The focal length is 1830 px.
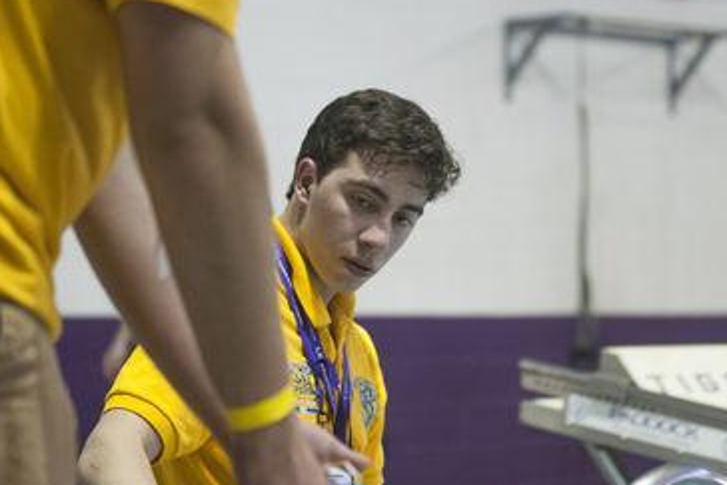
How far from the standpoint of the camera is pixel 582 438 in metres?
4.29

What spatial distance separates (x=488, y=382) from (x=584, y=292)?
70 centimetres

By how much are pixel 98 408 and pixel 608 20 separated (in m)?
3.00

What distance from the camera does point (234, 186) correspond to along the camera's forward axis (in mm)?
1413

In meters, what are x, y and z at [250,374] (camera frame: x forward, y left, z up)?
(1.43, 0.09, -0.10)

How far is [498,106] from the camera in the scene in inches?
327

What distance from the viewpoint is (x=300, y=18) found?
7.69m

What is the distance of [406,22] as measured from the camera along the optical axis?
8054 mm

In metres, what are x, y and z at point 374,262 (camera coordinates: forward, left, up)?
(2.72, -0.02, -0.03)

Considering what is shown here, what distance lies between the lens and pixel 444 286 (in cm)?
817

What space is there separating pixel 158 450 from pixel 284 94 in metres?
5.30

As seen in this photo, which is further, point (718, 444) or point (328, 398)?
point (718, 444)

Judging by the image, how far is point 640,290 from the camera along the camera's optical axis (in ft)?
29.2

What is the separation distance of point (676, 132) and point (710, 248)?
622 mm

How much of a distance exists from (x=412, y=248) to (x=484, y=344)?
2.05ft

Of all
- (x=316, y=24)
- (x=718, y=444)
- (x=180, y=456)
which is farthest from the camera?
(x=316, y=24)

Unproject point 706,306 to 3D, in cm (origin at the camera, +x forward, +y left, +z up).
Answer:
(913, -171, -32)

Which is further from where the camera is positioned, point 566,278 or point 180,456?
point 566,278

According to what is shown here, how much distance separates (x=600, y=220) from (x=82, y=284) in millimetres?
2754

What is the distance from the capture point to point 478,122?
8250 millimetres

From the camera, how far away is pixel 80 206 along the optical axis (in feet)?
5.01

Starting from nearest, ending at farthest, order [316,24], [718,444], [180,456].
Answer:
[180,456] → [718,444] → [316,24]

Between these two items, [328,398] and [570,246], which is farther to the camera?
[570,246]
